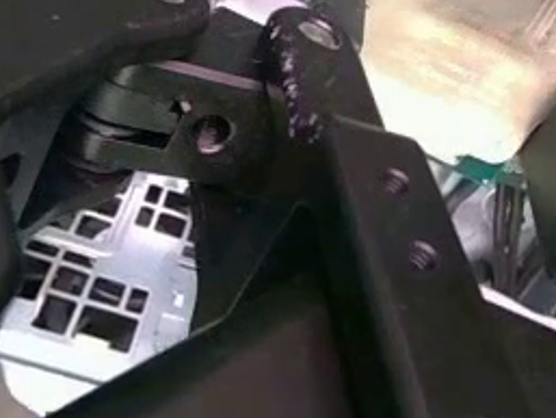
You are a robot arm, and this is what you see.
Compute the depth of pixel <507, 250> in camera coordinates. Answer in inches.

14.3 inches

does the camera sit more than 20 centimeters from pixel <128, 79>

nope

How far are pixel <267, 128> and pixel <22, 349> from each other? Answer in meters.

0.218 meters

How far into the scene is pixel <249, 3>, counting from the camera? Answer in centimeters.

12.1 centimeters

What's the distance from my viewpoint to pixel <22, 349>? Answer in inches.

11.8 inches

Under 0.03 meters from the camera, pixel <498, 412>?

nope

